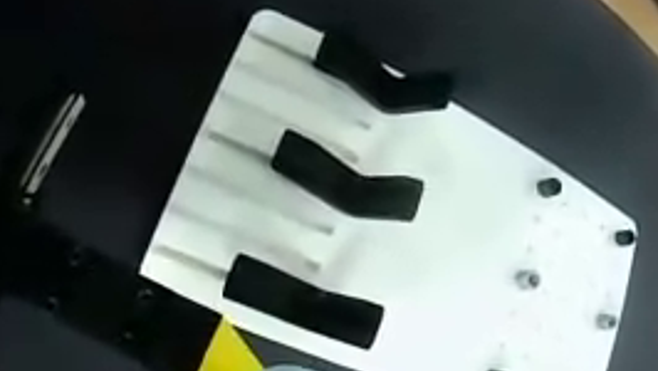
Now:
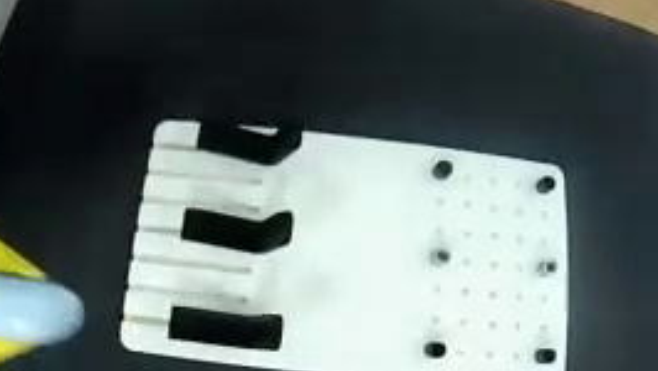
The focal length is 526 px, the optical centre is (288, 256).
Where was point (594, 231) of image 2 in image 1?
[647, 299]
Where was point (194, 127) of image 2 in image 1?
[313, 35]
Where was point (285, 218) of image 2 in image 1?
[413, 187]
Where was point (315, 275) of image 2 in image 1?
[408, 262]
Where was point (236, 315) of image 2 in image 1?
[319, 288]
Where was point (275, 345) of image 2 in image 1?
[366, 341]
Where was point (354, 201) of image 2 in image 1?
[464, 189]
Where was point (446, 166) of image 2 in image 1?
[555, 185]
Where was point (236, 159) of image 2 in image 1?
[353, 91]
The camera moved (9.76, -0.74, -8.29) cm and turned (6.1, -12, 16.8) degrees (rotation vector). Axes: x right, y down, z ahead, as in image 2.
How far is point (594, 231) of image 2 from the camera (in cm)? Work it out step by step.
Match in image 1: (647, 299)
Lens distortion: too large to triangulate
Depth ≈ 34.2 cm
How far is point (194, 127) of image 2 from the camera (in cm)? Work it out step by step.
Match in image 1: (313, 35)
Lens distortion: too large to triangulate
Depth ≈ 35.2 cm
